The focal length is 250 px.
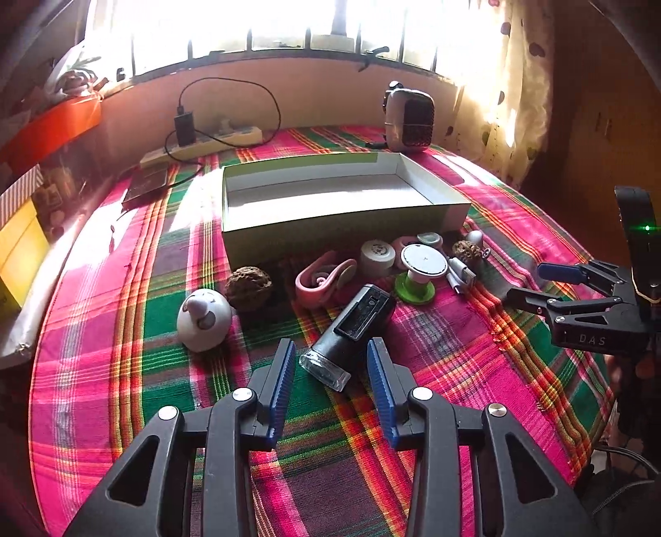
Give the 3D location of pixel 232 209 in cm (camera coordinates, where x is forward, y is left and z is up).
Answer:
(25.2, 10.5, 7.6)

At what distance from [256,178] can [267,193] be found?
0.097 ft

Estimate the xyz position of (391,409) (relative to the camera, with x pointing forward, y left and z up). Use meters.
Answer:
(0.071, -0.019, -0.041)

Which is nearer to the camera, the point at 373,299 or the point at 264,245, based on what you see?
the point at 373,299

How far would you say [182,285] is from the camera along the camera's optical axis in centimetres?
17.9

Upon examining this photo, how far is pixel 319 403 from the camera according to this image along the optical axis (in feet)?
0.42

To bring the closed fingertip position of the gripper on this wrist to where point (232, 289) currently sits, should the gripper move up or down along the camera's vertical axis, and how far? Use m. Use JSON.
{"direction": "up", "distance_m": 0.029}

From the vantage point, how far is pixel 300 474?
98mm

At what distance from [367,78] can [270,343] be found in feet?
2.30

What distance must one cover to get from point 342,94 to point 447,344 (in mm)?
653

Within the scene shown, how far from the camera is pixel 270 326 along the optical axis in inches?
6.31

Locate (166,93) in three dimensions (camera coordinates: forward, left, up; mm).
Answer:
(362, 366, 418)

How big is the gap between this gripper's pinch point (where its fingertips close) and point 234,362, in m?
0.06

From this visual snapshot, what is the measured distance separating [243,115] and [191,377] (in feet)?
1.93

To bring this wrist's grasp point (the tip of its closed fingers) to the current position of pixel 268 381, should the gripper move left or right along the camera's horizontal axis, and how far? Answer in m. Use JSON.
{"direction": "left", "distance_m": 0.022}

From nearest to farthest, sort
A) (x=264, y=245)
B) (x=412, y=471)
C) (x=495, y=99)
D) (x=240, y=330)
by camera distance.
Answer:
(x=412, y=471) < (x=240, y=330) < (x=264, y=245) < (x=495, y=99)

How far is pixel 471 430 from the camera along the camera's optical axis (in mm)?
61

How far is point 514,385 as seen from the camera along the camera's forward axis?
5.16 inches

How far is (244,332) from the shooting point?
155mm

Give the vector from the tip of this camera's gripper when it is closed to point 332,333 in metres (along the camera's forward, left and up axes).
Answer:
(0.004, -0.001, 0.006)

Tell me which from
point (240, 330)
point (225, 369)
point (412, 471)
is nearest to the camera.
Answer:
point (412, 471)

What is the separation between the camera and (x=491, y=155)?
709 millimetres

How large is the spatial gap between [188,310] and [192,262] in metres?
0.08

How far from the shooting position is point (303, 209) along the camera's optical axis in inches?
10.16

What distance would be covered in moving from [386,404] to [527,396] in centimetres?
13.4

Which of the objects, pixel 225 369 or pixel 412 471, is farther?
pixel 225 369

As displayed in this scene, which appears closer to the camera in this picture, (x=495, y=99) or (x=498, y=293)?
(x=498, y=293)
